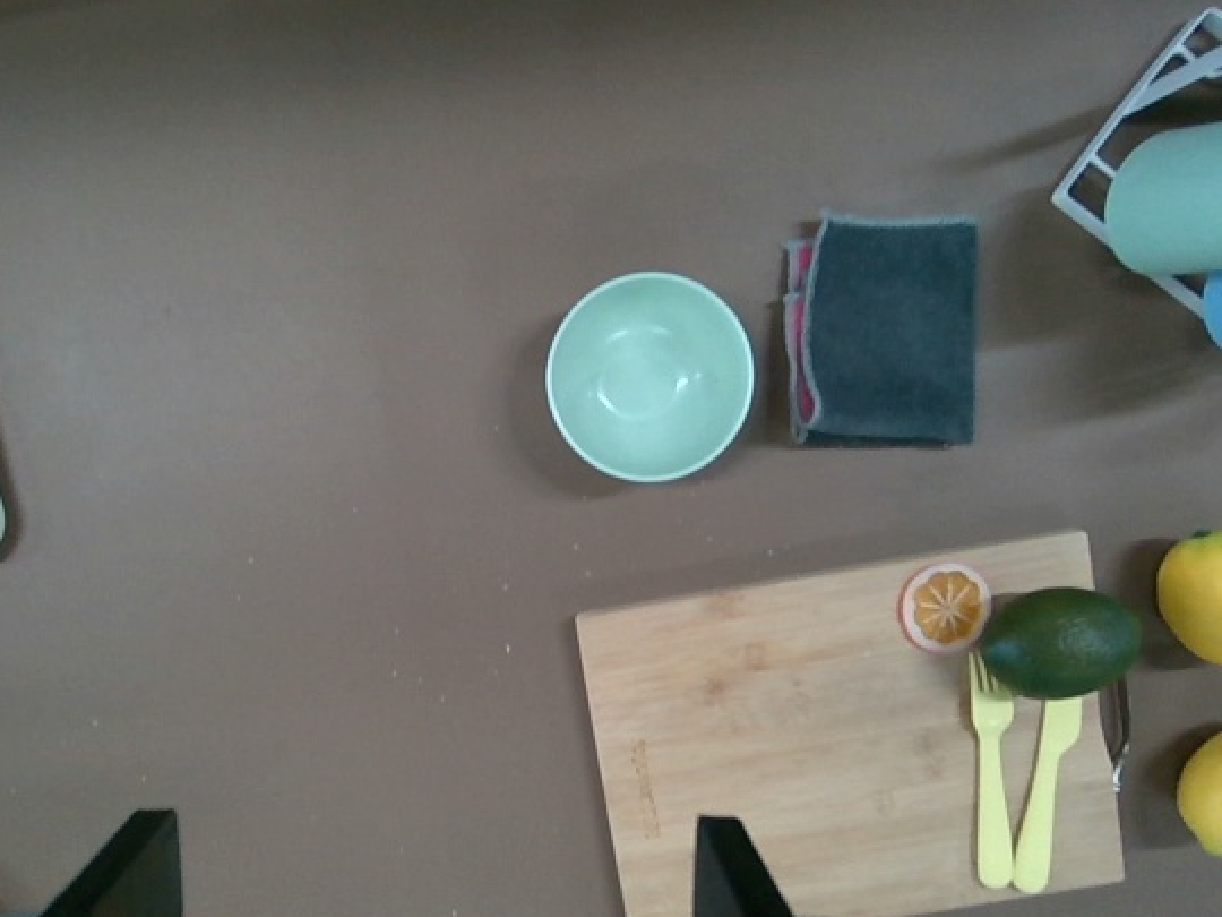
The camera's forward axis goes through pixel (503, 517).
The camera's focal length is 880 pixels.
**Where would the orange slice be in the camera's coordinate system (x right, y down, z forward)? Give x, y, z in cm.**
(28.1, 5.1, 55.3)

